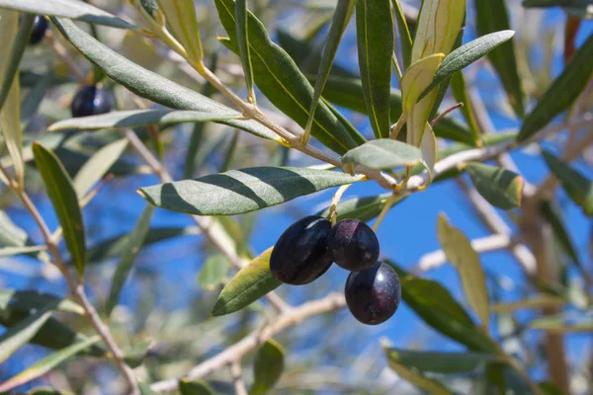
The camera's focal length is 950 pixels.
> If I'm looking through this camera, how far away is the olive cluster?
approx. 0.22m
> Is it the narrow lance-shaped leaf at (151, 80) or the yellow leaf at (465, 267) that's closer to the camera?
the narrow lance-shaped leaf
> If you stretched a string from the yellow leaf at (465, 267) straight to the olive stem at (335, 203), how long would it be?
approx. 0.09m
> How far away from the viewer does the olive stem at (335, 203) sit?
approx. 0.24m
